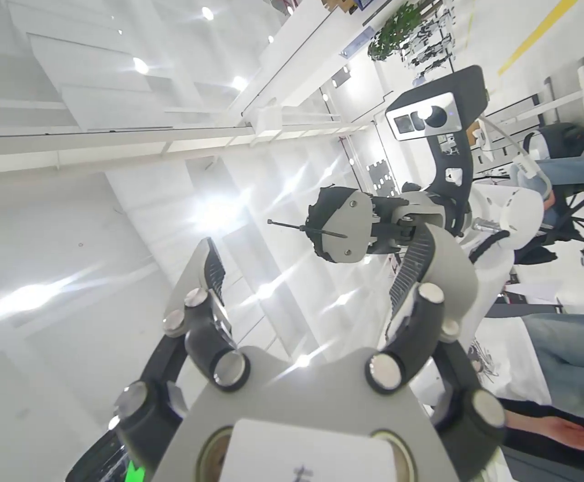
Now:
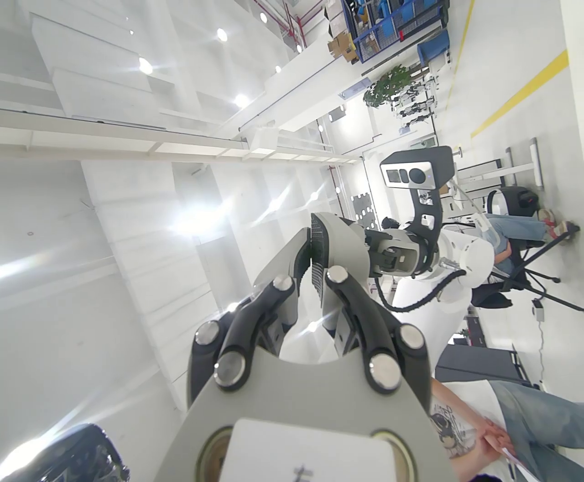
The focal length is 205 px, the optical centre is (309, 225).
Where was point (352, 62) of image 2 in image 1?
[350, 11]
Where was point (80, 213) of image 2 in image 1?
[116, 220]
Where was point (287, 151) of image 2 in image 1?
[293, 128]
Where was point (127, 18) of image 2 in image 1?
[113, 18]
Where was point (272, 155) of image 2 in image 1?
[279, 136]
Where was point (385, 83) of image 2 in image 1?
[391, 29]
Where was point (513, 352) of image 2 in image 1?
[559, 306]
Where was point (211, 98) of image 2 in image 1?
[209, 87]
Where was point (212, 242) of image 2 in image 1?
[235, 232]
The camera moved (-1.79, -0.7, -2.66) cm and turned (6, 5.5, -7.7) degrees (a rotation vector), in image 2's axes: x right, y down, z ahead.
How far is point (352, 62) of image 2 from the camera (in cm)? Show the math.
In image 1: (350, 11)
Lens distortion: small
Corrected for the turn = (350, 11) rotated by (-6, -5.5, 7.7) degrees = (351, 60)
Shift in y = 60 - 62 = -2 px, too small to triangulate
Depth by eye: about 440.9 cm
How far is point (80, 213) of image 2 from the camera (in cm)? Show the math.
In image 1: (116, 220)
Lens distortion: small
Corrected for the turn = (116, 220) rotated by (-6, -5.5, 7.7) degrees = (77, 212)
Shift in x = 77 - 80 = -3 px, too small to triangulate
Depth by eye: about 331.0 cm
